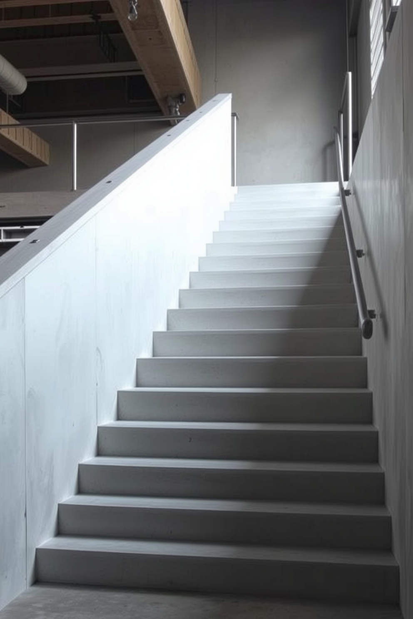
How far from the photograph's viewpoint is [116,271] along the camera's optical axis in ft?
13.6

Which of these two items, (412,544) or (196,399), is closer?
(412,544)

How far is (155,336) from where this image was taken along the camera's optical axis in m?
4.72

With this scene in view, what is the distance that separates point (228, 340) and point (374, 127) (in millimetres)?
1509

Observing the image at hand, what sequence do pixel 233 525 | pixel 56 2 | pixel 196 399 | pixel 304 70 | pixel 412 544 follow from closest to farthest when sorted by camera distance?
1. pixel 412 544
2. pixel 233 525
3. pixel 196 399
4. pixel 56 2
5. pixel 304 70

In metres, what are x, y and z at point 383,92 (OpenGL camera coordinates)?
(0.75, 0.92, -3.31)

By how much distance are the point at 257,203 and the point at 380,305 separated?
383 centimetres

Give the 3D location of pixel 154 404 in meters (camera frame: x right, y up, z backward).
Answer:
(-0.27, -0.50, -4.11)

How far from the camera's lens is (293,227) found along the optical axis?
6.41m

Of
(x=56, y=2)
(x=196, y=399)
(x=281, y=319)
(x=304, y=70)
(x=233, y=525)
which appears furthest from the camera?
(x=304, y=70)

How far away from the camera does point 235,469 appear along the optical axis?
3.50 m

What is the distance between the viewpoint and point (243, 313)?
4.89 metres

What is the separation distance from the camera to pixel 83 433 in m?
3.67

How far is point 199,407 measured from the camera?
404 cm

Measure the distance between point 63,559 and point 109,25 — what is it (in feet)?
30.6

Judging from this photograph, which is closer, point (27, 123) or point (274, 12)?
point (27, 123)

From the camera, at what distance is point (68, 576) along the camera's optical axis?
3.17 m

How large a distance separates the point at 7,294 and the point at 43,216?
6.36 m

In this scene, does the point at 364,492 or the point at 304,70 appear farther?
the point at 304,70

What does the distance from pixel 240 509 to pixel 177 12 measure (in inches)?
264

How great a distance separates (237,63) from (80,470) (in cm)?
859

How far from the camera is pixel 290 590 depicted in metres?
2.99

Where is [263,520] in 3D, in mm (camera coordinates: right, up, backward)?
(235, -874, -3246)
